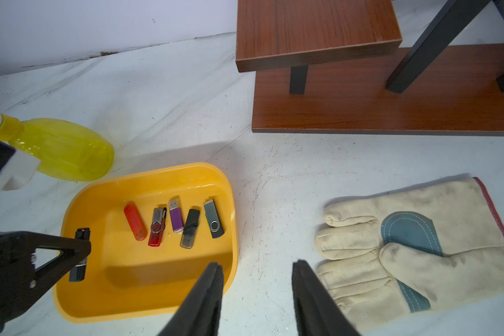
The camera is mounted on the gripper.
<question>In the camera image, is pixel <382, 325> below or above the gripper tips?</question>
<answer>Pixel <382, 325> appears below the gripper tips in the camera image.</answer>
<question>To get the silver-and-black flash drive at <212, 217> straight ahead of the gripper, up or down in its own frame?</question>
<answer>It's down in the gripper's frame.</answer>
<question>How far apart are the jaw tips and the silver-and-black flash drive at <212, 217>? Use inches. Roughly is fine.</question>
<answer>It's 8 in.</answer>
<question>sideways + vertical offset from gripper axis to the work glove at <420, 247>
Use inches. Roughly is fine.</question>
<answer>Go 9 in to the right and 5 in down.</answer>
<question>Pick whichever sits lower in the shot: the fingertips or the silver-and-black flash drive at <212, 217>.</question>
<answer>The fingertips are lower in the shot.</answer>
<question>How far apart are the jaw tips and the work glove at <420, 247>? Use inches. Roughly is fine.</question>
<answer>It's 11 in.</answer>
